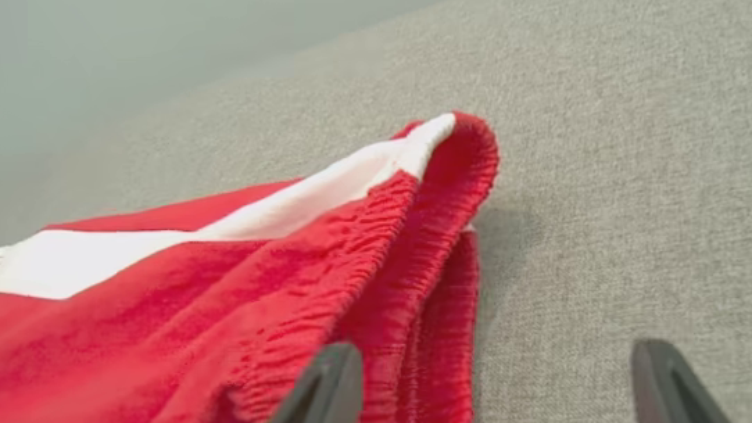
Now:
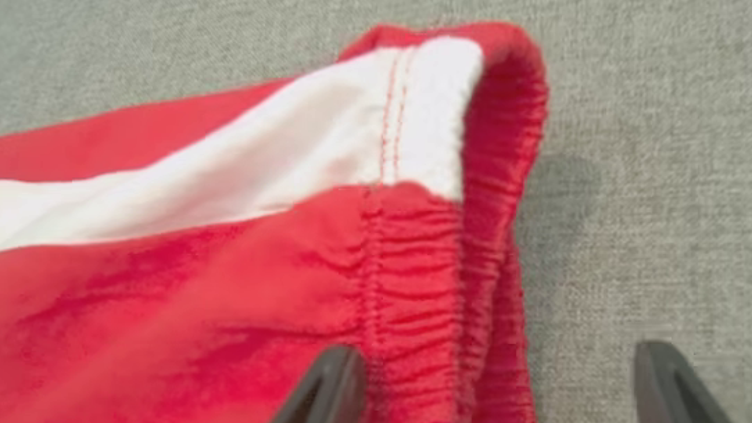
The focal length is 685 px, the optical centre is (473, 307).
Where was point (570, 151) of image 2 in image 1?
[496, 216]
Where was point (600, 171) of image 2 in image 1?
[512, 224]
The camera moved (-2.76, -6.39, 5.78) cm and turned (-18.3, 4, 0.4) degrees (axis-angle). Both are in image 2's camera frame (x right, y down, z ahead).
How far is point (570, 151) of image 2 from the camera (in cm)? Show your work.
In image 1: (496, 216)
Lens distortion: small
Corrected for the turn = (496, 216) rotated by (18.3, -4, -0.4) degrees = (446, -25)
Disparity in y = -25 - 151 = -176 px
Pixels from centre = -25 - 307 = -332 px
Depth = (focal length * move down - pixels from centre * move ahead) / disparity = (685 * (-6.39) - (-332) * 5.78) / (-176) = (-4377.15 - (-1918.96)) / (-176) = -2458.19 / (-176) = 14.0 cm
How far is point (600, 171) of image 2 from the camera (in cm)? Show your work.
In image 1: (512, 224)
Lens distortion: small
Corrected for the turn = (512, 224) rotated by (18.3, -4, -0.4) degrees = (464, -15)
Disparity in y = -15 - 171 = -186 px
Pixels from centre = -15 - 307 = -322 px
Depth = (focal length * move down - pixels from centre * move ahead) / disparity = (685 * (-6.39) - (-322) * 5.78) / (-186) = (-4377.15 - (-1861.16)) / (-186) = -2515.99 / (-186) = 13.5 cm
